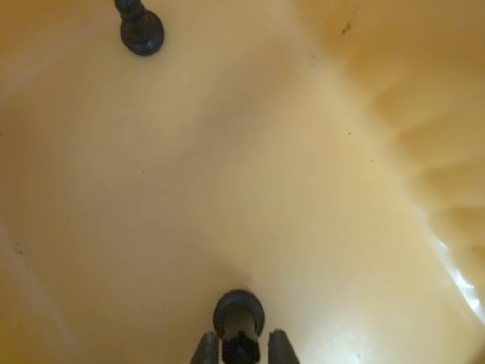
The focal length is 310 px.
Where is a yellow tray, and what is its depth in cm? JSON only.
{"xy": [437, 49], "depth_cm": 8.4}
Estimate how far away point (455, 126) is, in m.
0.093
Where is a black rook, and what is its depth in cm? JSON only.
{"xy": [239, 351], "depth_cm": 9.0}
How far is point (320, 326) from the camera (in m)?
0.114
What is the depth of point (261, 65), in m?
0.120
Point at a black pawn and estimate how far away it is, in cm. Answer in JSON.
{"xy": [138, 26], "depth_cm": 11.0}
